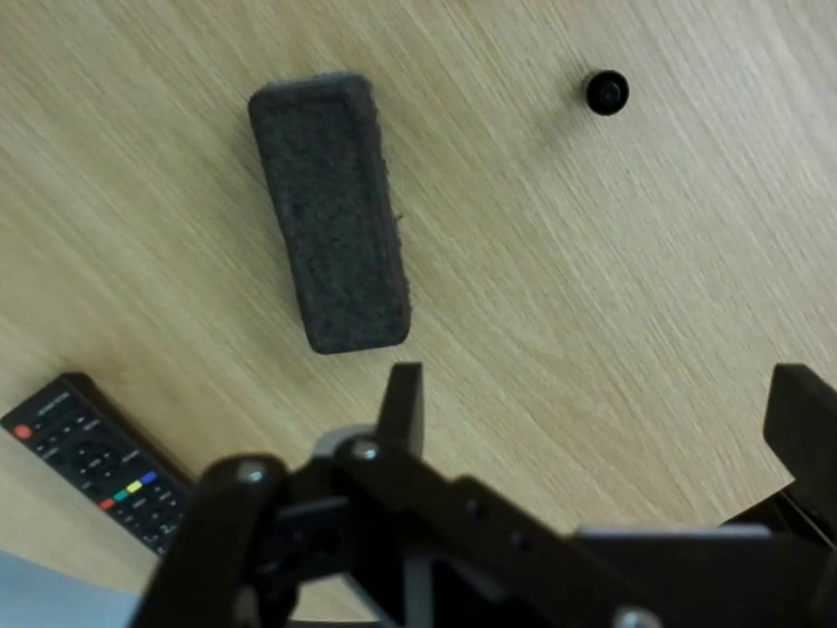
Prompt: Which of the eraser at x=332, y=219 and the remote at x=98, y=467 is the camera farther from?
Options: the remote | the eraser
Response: the remote

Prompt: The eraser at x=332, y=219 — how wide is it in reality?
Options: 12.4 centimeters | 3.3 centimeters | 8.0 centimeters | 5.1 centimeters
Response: 5.1 centimeters

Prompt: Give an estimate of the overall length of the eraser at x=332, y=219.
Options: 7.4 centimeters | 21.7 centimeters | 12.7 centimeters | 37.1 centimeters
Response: 12.7 centimeters

